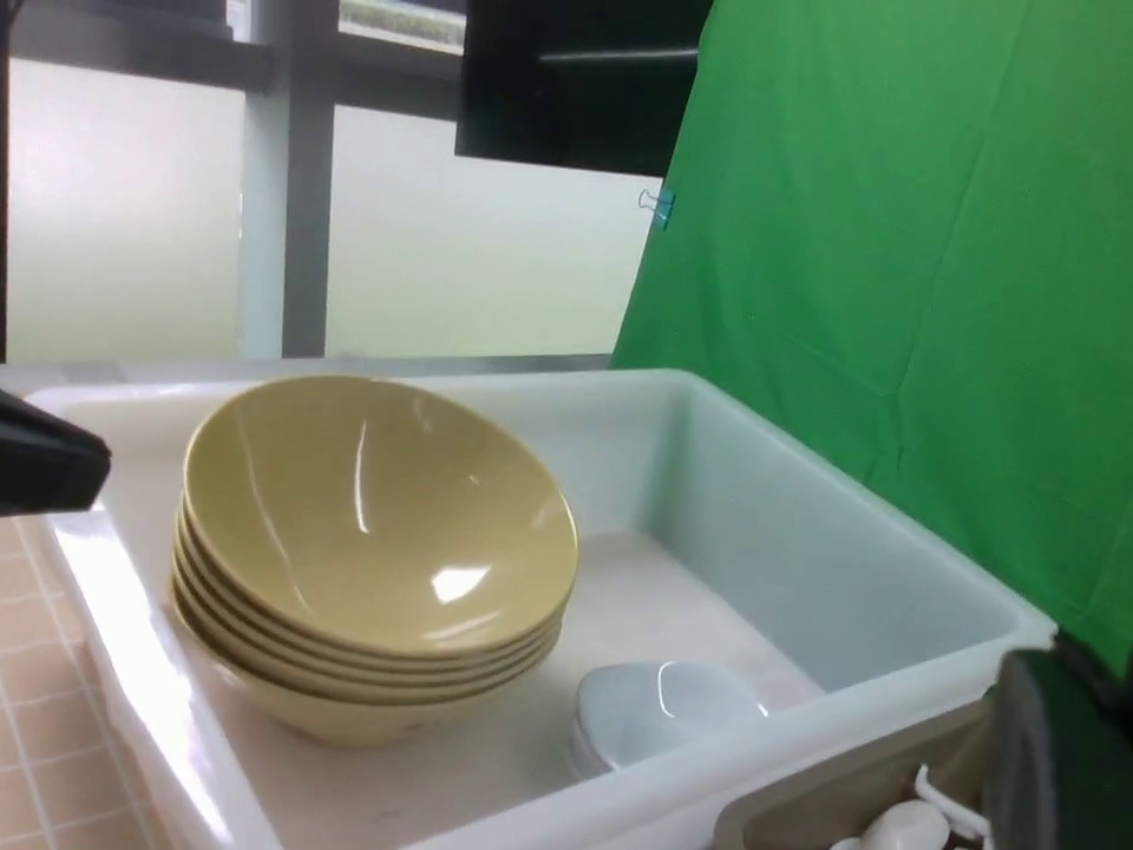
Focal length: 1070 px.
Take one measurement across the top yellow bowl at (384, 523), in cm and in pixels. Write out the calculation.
Physical size ~ 21.8 cm
Edges: (185, 463), (574, 570)
Size in the image = sqrt((574 - 185)**2 + (570 - 463)**2) = 403 px
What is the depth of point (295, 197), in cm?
173.6
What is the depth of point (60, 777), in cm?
55.4
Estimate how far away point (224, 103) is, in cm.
170.3
